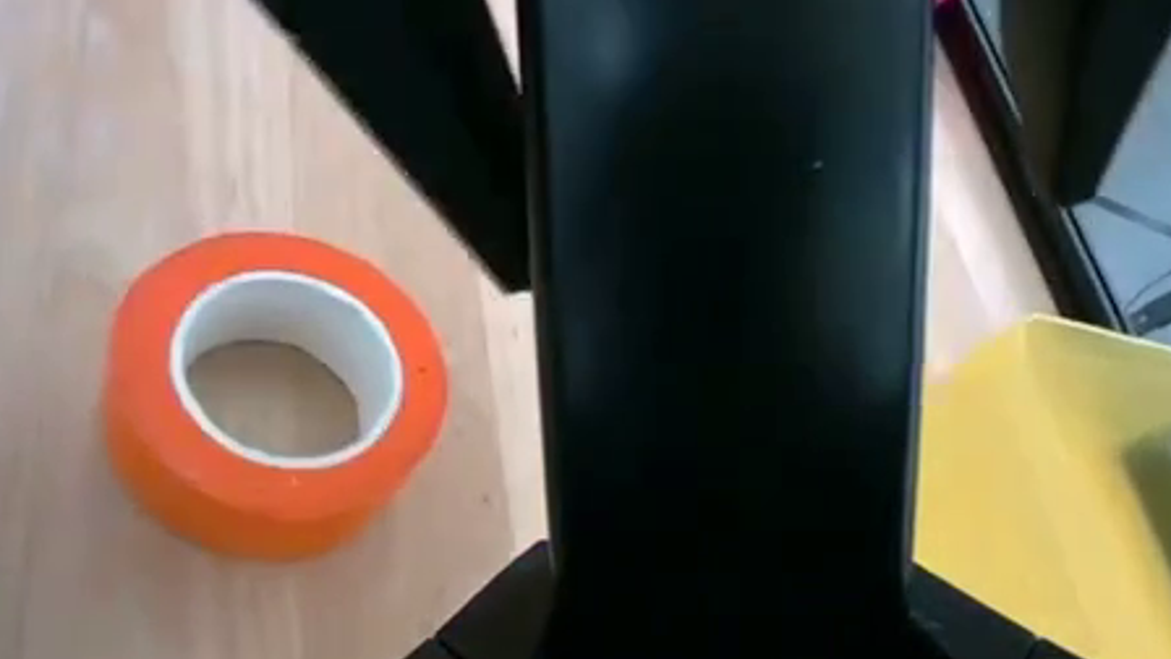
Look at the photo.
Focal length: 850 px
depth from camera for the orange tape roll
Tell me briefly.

The z-distance from the camera to the orange tape roll is 16.6 centimetres.

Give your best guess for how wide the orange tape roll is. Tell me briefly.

The estimated width of the orange tape roll is 5.9 centimetres.

